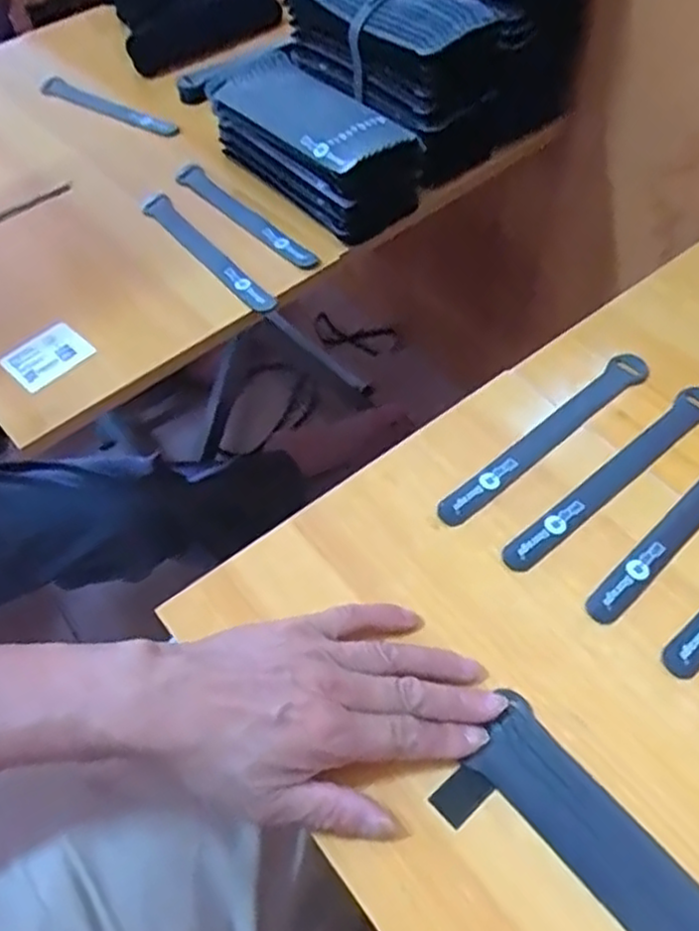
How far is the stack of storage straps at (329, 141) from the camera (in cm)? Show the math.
Edges: (233, 79), (410, 213)
True size ~ 20.8 cm
Apparent size = sqrt((410 - 233)**2 + (213 - 79)**2) = 222 px
Focal length ~ 730 px
Depth = focal length * true size / apparent size = 730 * 20.8 / 222 = 68.4 cm
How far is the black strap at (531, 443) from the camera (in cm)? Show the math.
Edges: (439, 518), (641, 358)
True size ~ 17.7 cm
Apparent size = sqrt((641 - 439)**2 + (518 - 358)**2) = 258 px
Depth = focal length * true size / apparent size = 730 * 17.7 / 258 = 50.1 cm
